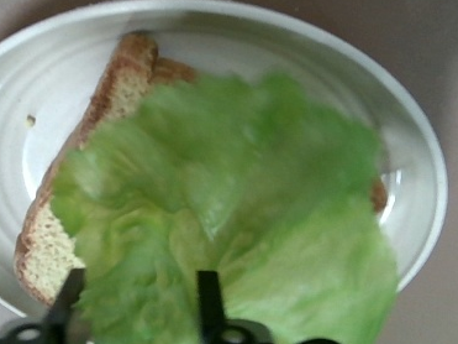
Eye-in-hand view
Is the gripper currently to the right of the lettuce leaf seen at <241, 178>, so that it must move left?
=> no
